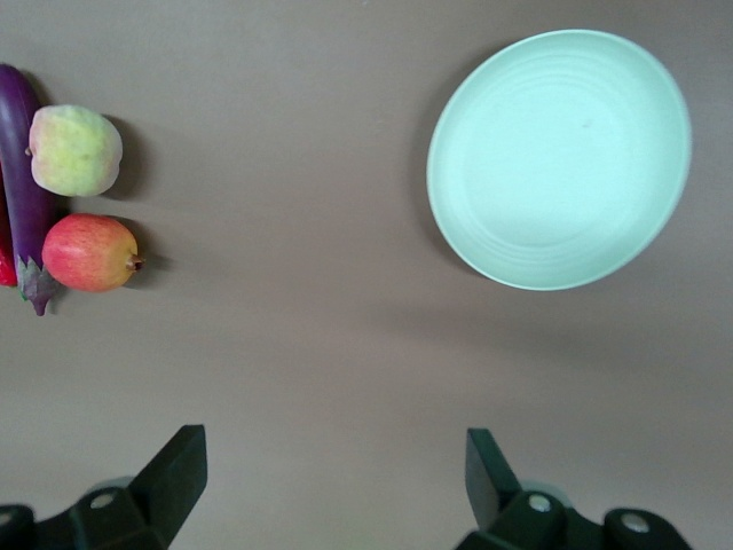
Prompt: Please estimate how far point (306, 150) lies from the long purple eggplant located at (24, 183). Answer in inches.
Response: 10.6

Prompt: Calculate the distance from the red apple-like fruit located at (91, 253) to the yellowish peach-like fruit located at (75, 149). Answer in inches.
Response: 3.6

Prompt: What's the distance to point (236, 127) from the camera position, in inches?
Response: 16.6

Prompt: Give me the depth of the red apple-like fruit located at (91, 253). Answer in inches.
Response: 15.9

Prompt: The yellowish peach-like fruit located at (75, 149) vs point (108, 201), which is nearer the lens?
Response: yellowish peach-like fruit located at (75, 149)

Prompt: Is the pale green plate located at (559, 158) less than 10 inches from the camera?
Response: Nope.

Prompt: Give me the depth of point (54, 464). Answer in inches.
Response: 22.3

